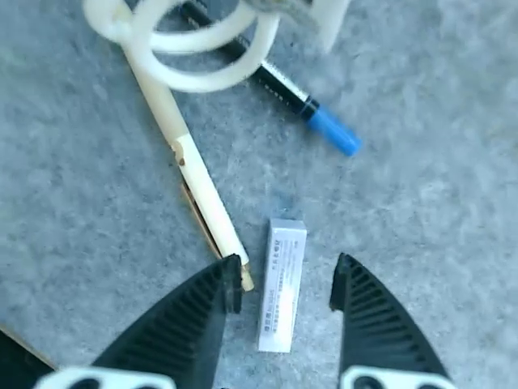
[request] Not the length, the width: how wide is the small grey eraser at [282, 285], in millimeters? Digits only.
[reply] 17
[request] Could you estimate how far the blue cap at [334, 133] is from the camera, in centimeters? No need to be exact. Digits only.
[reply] 16
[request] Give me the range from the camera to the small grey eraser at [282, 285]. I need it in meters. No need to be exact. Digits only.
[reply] 0.17
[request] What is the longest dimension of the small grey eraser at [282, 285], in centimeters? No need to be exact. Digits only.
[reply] 6
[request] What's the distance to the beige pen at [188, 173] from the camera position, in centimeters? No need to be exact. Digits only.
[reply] 16
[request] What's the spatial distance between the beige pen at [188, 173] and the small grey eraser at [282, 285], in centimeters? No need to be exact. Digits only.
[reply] 7
